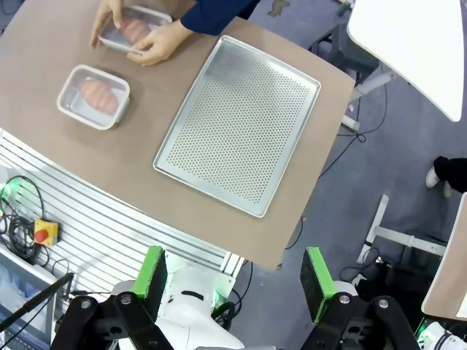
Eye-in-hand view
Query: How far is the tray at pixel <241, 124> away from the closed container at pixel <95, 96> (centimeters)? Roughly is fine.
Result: Approximately 39 cm
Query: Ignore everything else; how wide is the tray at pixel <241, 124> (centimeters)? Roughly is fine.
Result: Approximately 31 cm
